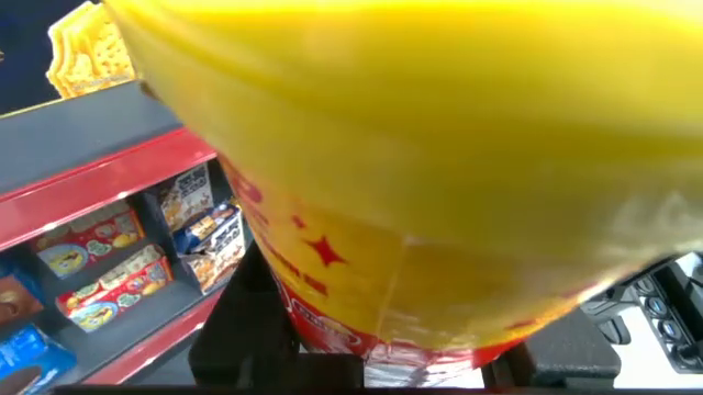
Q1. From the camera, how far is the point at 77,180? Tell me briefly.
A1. The z-distance from the camera to the point at 77,180 is 293 millimetres.

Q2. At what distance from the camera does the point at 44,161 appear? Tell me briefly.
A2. The point at 44,161 has a depth from the camera of 285 millimetres.

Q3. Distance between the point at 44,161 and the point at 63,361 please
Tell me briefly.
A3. Going straight from the point at 44,161 to the point at 63,361 covers 364 millimetres.

